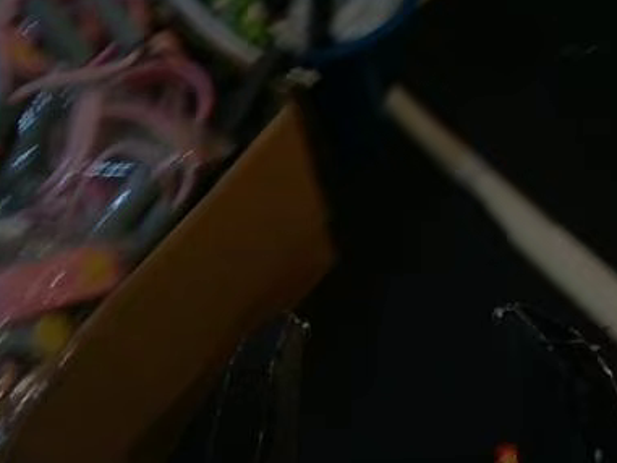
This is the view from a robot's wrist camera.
how far is it pixel (520, 250) to pixel (174, 149)
A. 273 millimeters
B. 520 millimeters
Answer: B.
Determine whether pixel (449, 148) is positioned at a distance of less than 500 millimeters from the camera.
A. No
B. Yes
Answer: A.
distance camera pixel (183, 123)
A. 682 millimeters
B. 1429 millimeters
Answer: A.
Say the depth of pixel (174, 149).
A. 659 millimeters
B. 1347 millimeters
Answer: A.
Which has the larger depth value, pixel (106, 13) or pixel (334, 277)?
A. pixel (106, 13)
B. pixel (334, 277)
Answer: B.
What's the camera depth reading for pixel (350, 4)?
A. 839 millimeters
B. 353 millimeters
C. 544 millimeters
D. 229 millimeters
Answer: A.
depth of pixel (520, 250)
A. 8795 millimeters
B. 930 millimeters
C. 4158 millimeters
D. 1966 millimeters
Answer: B.
